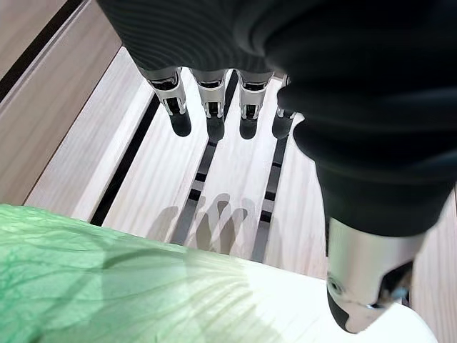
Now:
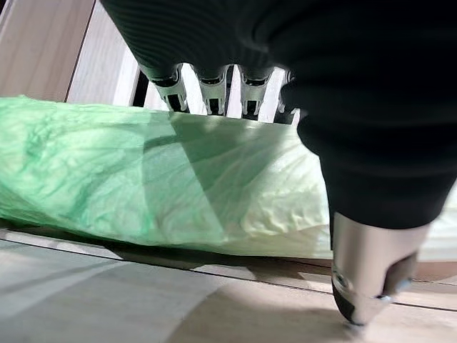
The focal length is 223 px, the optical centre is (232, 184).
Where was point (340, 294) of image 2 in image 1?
on the gripper
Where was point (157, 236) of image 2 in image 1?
out of view
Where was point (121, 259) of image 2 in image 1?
out of view
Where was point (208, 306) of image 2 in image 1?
out of view
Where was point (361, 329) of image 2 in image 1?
out of view
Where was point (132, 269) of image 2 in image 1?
out of view
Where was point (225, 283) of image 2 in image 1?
out of view
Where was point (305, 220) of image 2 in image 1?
out of view
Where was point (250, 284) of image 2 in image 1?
out of view
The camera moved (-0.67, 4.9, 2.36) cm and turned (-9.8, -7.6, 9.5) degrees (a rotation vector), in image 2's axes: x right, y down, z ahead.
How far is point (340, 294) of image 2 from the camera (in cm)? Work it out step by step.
Match in image 1: it moves with the camera, so can't triangulate
Estimated depth ≈ 7.8 cm
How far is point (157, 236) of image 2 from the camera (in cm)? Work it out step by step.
Match in image 1: out of view, so can't triangulate
Estimated depth ≈ 11.0 cm
